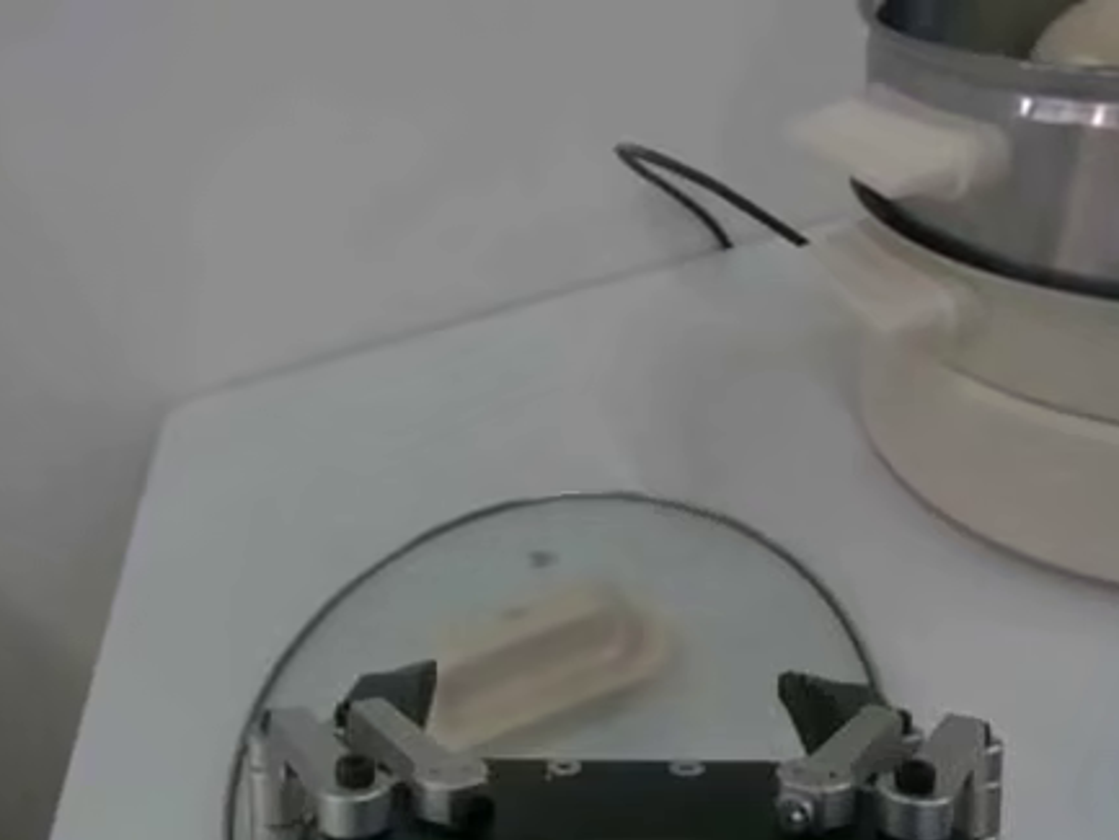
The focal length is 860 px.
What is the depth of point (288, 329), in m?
0.635
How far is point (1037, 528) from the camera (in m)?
0.364
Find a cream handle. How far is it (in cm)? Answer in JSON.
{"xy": [549, 652], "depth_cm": 34.7}
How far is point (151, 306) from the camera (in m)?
0.601
